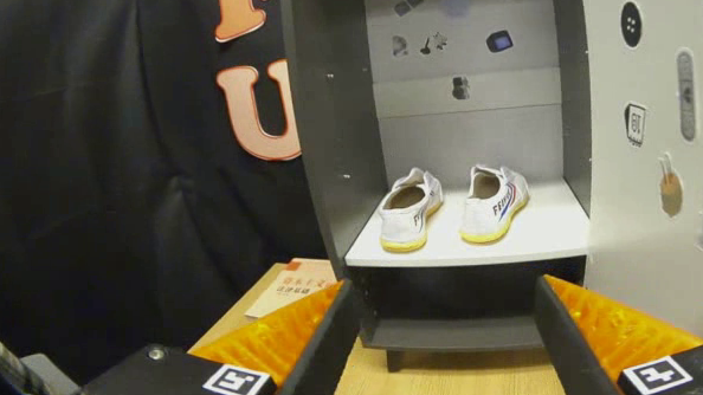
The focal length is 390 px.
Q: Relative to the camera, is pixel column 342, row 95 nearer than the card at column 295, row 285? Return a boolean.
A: True
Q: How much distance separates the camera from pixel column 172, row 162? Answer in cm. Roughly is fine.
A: Roughly 112 cm.
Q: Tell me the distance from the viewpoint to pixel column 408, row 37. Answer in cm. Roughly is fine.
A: Pixel column 408, row 37 sits about 63 cm away.
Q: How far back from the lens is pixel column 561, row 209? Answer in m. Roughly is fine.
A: About 0.52 m from the camera.
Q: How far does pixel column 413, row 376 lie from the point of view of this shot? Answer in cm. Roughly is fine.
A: Close to 63 cm.
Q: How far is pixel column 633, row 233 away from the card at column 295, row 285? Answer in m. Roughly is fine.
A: Roughly 0.65 m.
